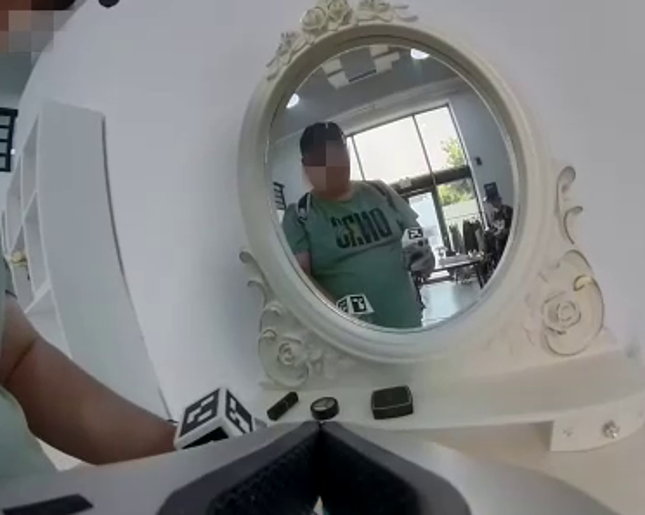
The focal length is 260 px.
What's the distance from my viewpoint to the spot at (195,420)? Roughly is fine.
22 centimeters.
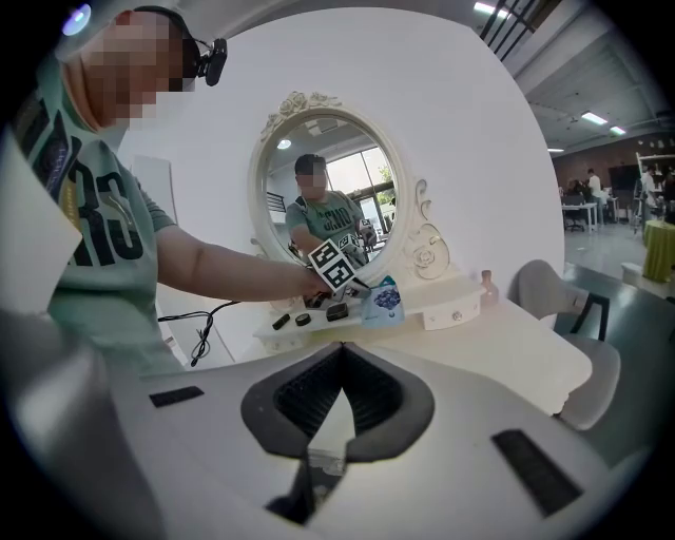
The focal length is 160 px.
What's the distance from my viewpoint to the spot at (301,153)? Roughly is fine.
49 centimeters.
